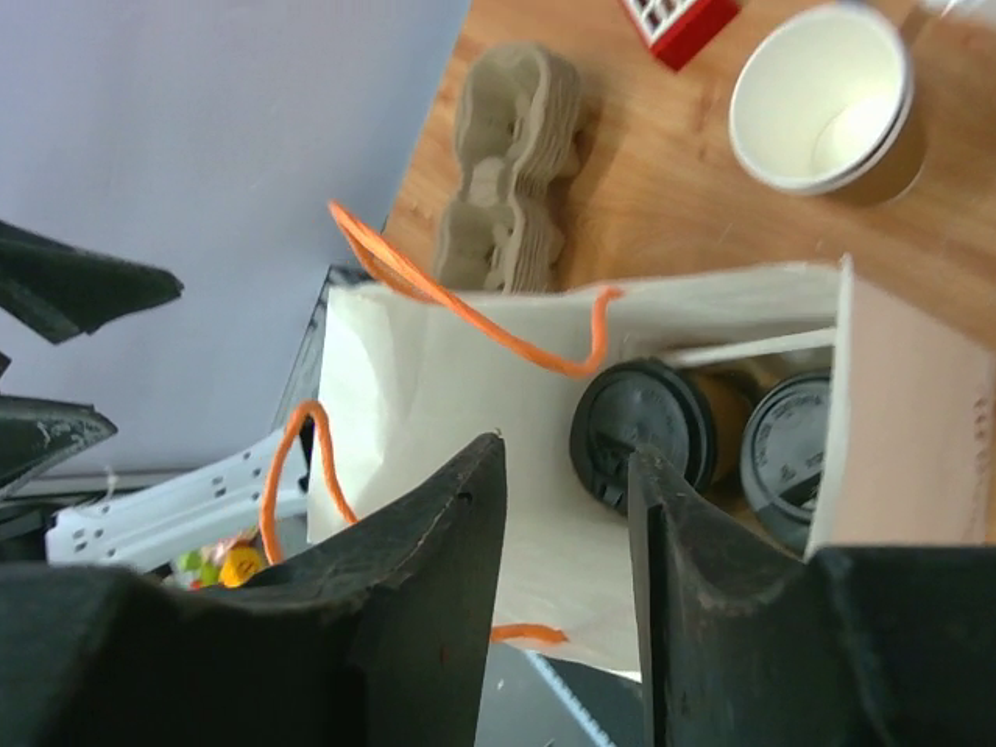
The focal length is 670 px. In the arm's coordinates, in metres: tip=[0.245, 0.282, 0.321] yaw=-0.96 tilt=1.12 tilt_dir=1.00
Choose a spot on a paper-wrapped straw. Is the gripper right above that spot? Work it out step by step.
Paper-wrapped straw: at (748, 345)
Going straight down, the gripper lands at: (912, 445)
Gap right in the picture ~ -0.055 m
Gap up in the picture ~ 0.053 m
Picture right, in the arm's axes = (cos(yaw), sin(yaw)) = (cos(-0.96), sin(-0.96)) = (0.574, -0.819)
Picture up, in the arm's axes = (-sin(yaw), cos(yaw)) = (0.819, 0.574)
Move = gap right * picture right + gap up * picture up = -0.055 * (0.574, -0.819) + 0.053 * (0.819, 0.574) = (0.012, 0.075) m
Goal = tip + move = (0.245, 0.282) + (0.012, 0.075) = (0.257, 0.357) m
Distance to move = sqrt(0.012**2 + 0.075**2) = 0.076 m
Lined up (within 0.02 m)? 0.076 >= 0.02, so no
